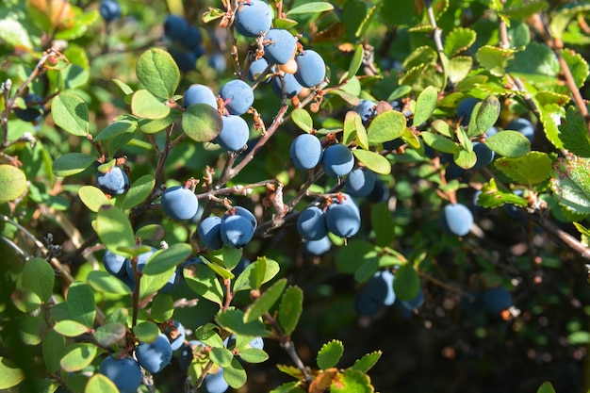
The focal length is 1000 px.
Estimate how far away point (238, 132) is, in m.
0.261
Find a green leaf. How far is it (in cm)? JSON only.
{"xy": [526, 168], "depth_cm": 29.6}
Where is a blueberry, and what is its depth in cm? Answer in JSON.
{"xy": [155, 354], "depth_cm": 25.8}
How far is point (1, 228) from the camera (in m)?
0.320
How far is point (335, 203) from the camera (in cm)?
28.9
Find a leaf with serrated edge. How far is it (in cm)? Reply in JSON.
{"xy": [290, 309], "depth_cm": 25.2}
